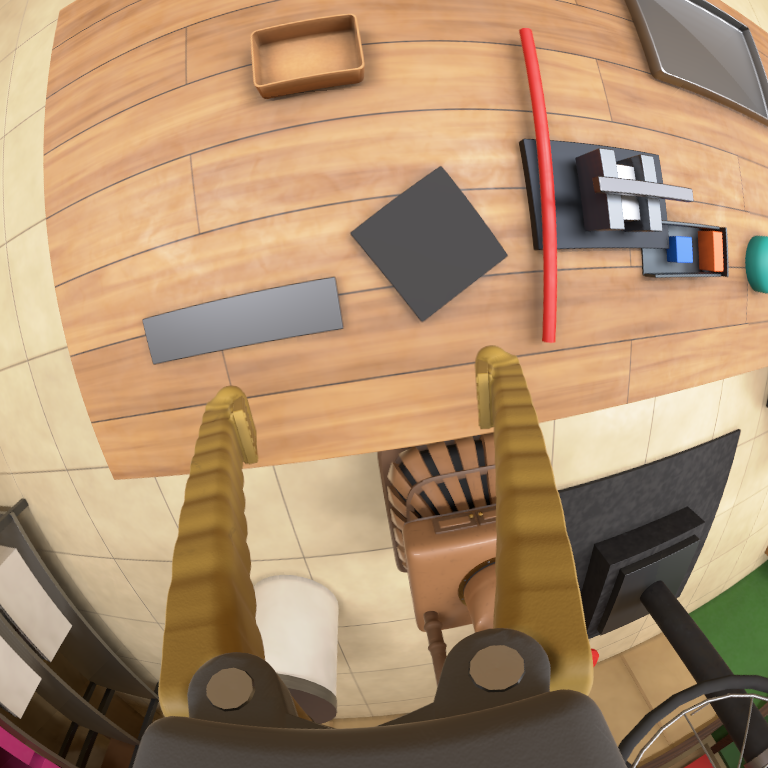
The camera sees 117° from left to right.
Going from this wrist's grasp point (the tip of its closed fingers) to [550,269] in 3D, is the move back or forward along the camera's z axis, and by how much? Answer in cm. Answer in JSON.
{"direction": "forward", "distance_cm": 21.5}

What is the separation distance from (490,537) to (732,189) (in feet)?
3.05

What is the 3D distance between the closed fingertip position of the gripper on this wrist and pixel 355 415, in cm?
30.4

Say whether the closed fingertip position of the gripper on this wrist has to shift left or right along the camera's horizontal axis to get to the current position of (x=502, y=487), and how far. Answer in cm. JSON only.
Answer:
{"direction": "right", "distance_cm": 4.8}

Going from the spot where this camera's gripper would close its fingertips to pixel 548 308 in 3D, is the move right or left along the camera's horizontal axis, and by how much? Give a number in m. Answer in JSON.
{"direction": "right", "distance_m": 0.234}

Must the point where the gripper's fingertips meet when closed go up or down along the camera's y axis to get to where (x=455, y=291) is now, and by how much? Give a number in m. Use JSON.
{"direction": "up", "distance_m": 0.128}

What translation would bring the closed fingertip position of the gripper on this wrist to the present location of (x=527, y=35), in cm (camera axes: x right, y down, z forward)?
(21.4, -49.5, 10.4)

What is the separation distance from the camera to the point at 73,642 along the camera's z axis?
1.70 metres

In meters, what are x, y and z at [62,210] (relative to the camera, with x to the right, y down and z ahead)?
(-0.513, -0.277, 0.398)

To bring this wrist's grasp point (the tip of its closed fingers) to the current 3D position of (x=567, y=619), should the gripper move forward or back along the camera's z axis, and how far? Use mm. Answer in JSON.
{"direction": "back", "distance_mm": 178}

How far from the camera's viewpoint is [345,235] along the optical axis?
456 millimetres

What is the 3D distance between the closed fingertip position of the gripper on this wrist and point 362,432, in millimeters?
316

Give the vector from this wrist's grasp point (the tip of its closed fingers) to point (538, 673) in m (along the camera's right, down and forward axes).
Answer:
(0.038, 0.039, -0.190)

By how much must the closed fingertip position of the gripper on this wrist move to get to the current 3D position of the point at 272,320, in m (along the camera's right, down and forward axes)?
(-0.133, -0.090, 0.241)

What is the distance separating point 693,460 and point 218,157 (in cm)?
246.4

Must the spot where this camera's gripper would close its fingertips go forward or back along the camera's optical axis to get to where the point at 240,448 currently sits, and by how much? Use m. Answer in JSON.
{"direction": "back", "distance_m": 0.041}

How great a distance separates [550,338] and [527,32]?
0.46 m

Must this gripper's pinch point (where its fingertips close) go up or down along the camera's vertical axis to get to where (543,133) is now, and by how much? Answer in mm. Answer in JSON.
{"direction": "up", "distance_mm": 338}

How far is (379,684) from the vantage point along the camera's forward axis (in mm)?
2092

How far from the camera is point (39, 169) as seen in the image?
0.98 meters
